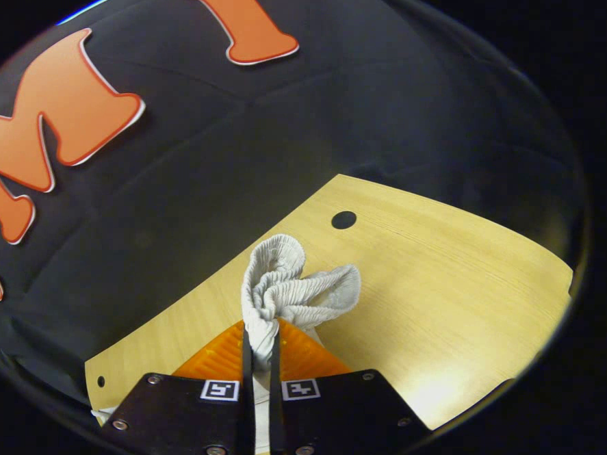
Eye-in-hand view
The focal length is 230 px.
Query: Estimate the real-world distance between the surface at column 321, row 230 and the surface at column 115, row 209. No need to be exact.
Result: About 37 cm
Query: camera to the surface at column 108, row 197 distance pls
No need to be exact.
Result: About 26 cm
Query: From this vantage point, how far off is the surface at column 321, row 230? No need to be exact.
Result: About 36 cm
